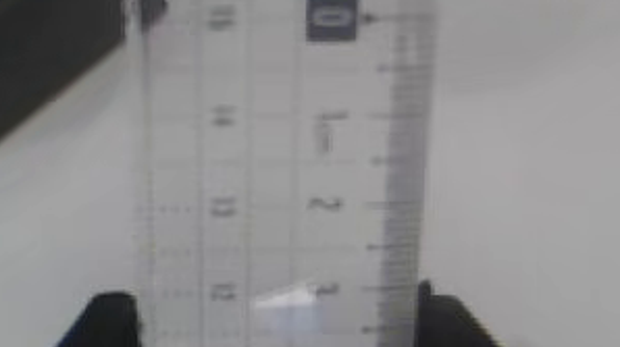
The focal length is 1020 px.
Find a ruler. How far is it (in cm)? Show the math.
Pixel: (281, 82)
Endpoints: (142, 300), (415, 300)
Size in the image = 415 − 142 = 273 px
True size ≈ 3.1 cm
Distance from the camera = focal length × true size / size in the image = 1020 × 3.1 / 273 = 11.6 cm
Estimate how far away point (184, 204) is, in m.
0.110
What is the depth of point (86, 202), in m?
0.282
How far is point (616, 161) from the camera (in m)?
0.285
